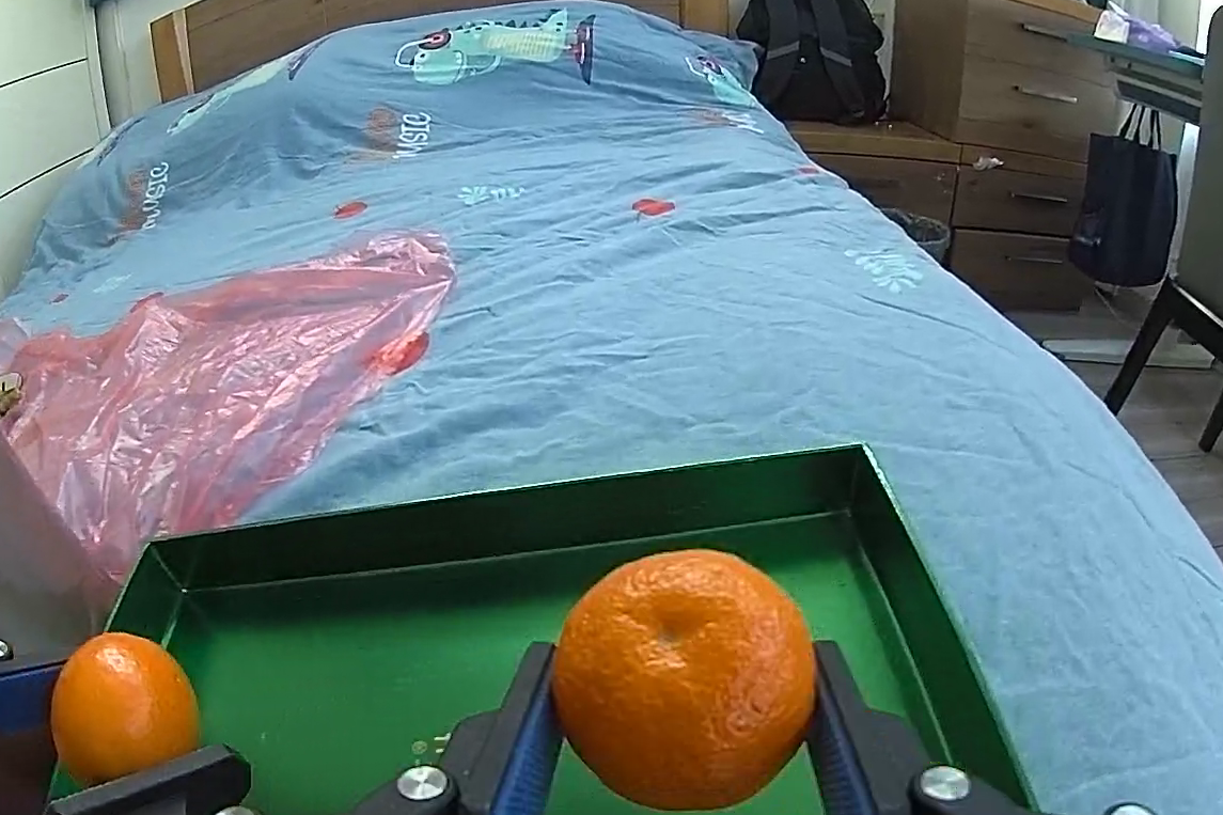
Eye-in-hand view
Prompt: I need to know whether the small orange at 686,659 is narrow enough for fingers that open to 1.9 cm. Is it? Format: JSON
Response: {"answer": false}

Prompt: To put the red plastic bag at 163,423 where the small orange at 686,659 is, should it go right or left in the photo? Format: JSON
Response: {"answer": "right"}

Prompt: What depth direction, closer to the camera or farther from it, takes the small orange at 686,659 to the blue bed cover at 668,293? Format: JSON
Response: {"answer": "farther"}

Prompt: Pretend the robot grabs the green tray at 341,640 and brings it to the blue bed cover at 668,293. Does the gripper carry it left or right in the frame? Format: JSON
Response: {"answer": "right"}

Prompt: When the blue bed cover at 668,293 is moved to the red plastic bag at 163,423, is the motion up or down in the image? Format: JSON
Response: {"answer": "down"}

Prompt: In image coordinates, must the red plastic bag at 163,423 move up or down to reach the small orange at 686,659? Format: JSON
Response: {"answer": "down"}

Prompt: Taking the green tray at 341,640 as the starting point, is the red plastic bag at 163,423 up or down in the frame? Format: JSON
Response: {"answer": "up"}

